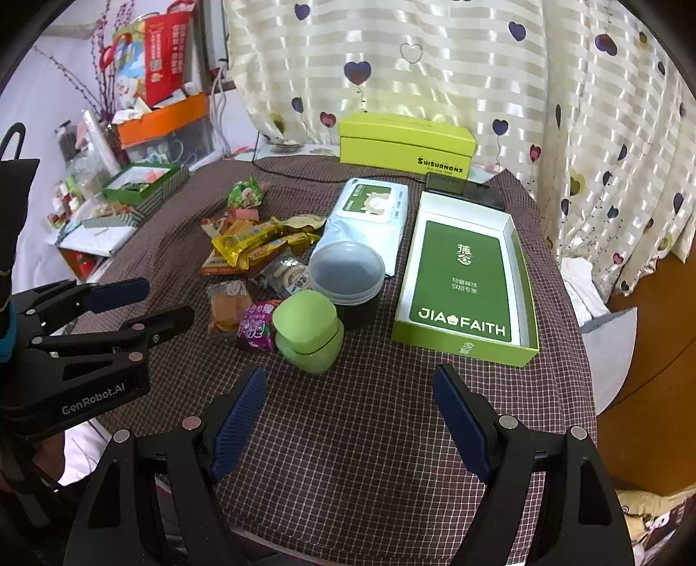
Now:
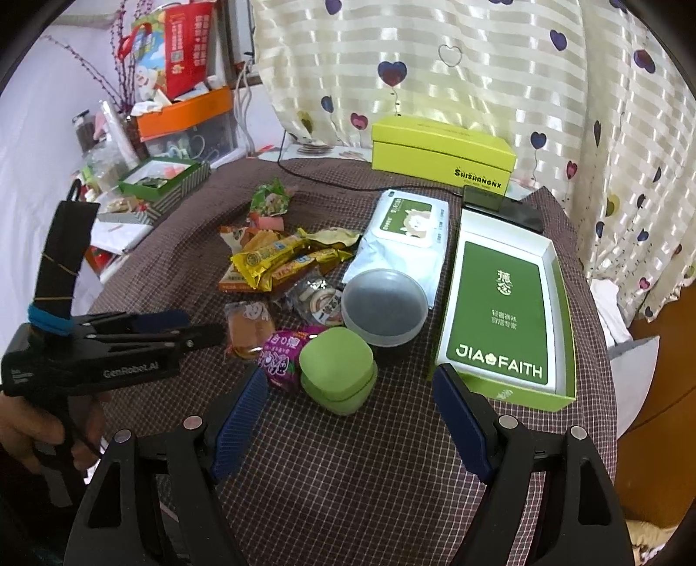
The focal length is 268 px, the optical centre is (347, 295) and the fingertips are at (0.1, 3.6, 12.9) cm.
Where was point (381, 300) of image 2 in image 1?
[343, 266]
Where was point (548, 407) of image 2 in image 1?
[514, 362]
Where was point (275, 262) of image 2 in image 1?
[251, 244]
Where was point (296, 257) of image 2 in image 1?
[270, 241]
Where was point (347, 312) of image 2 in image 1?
[313, 277]
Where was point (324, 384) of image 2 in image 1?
[293, 336]
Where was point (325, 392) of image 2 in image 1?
[294, 343]
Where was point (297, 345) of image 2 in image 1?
[272, 310]
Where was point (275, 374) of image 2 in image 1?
[253, 337]
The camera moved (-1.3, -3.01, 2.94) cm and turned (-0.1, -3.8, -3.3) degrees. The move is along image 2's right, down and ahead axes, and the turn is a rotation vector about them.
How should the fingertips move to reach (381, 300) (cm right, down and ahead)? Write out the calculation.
In image 1: (343, 266)
Lens distortion: small
Corrected for the turn = (343, 266) rotated by (0.1, 3.8, 3.3) degrees = (362, 266)
Disparity in y = 266 - 300 = -34 px
Pixels from centre = 266 - 295 = -29 px
Depth = (focal length × move down - pixels from centre × move ahead) / disparity = (268 × (-3.01) - (-29) × 2.94) / (-34) = (-806.68 - (-85.26)) / (-34) = -721.42 / (-34) = 21.2 cm
Right of the camera = (x - centre x) × depth / focal length = (381 - 347) × 21.2 / 268 = 2.7 cm
Down from the camera = (y - centre y) × depth / focal length = (300 - 295) × 21.2 / 268 = 0.4 cm
From the fingertips = (right, down, depth) - fingertips = (2.7, 0.4, 21.2) - (0.1, 3.6, 12.9) = (2.6, -3.2, 8.3) cm
Between the fingers? no
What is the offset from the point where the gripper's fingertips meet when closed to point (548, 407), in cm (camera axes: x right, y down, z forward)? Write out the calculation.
In image 1: (514, 362)
Lens distortion: too large to triangulate
Estimated depth ≈ 18.2 cm
Right of the camera ≈ 18.9 cm
Down from the camera ≈ 10.4 cm
From the fingertips = (right, down, depth) - fingertips = (18.9, 10.4, 18.2) - (0.1, 3.6, 12.9) = (18.8, 6.8, 5.3) cm
Between the fingers? no
